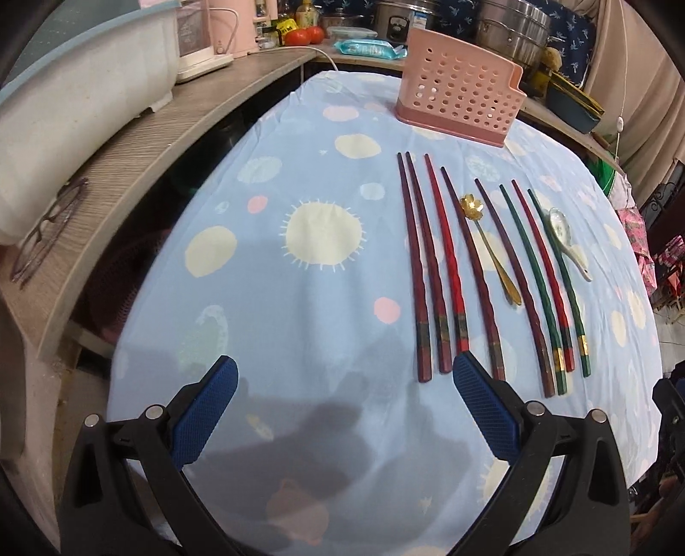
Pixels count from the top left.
[request] Checking: how far is the gold flower-bowl spoon at [472, 207] from the blue tablecloth at [274, 317] in mm?
[reply] 200 millimetres.
[request] Which one's further back, the gold flower-bowl spoon at [472, 207] or the pink perforated utensil holder at [458, 92]?
[reply] The pink perforated utensil holder.
[request] Which has the larger distance to the camera, the wooden counter at [141, 141] or the blue tablecloth at [274, 317]?
[reply] The wooden counter.
[request] Pick the farther one: the point at [323, 218] or the point at [380, 341].
[reply] The point at [323, 218].
[request] At what distance from the camera does the white ceramic spoon at [565, 240] appear in mm?
[reply] 228 millimetres.
